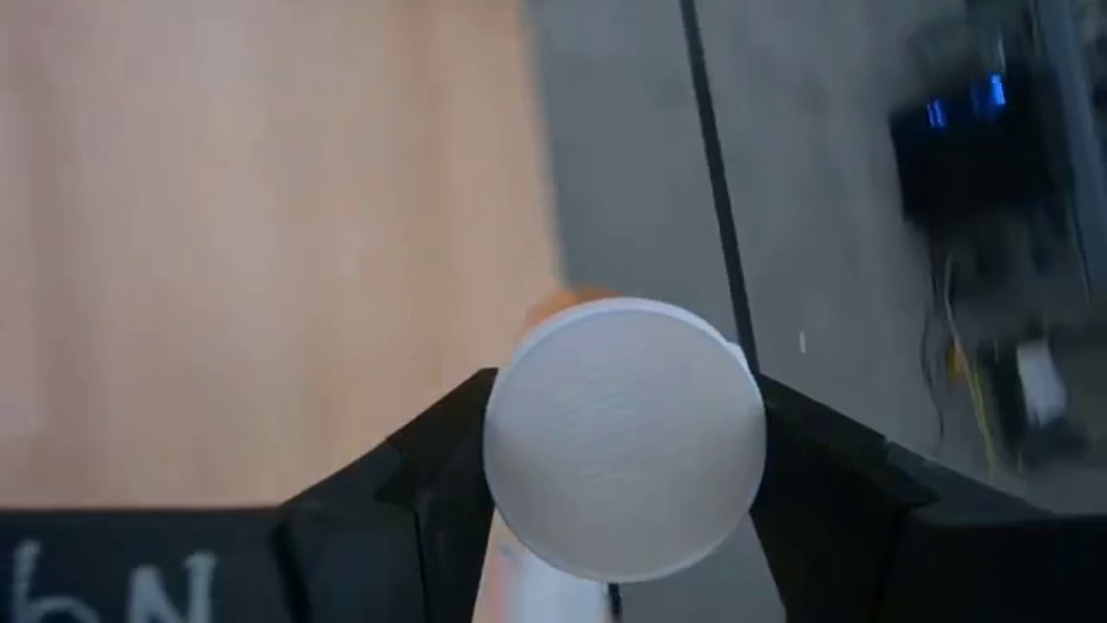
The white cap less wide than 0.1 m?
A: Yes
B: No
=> A
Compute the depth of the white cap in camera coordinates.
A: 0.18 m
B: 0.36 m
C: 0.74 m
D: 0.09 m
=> D
